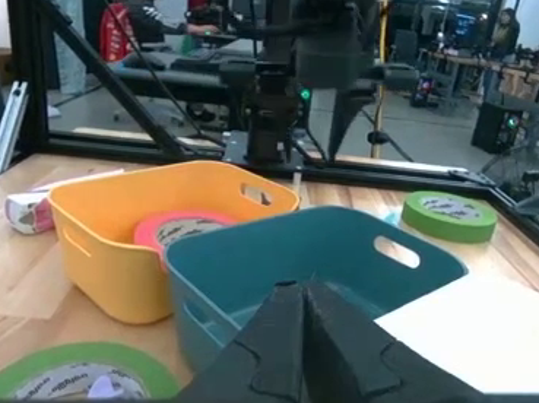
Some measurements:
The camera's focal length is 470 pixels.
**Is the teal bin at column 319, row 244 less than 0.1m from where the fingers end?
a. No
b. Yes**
a

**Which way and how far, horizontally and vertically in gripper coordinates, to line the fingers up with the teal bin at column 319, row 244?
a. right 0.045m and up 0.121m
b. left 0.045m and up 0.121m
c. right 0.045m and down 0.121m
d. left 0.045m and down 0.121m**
c

